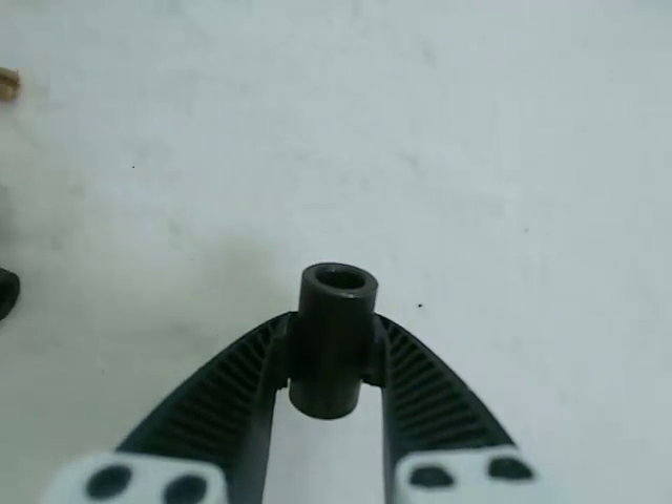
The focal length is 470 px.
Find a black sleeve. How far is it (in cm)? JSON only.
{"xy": [337, 300], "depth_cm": 11.3}
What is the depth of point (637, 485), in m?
0.171
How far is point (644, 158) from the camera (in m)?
0.194
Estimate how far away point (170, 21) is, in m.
0.175
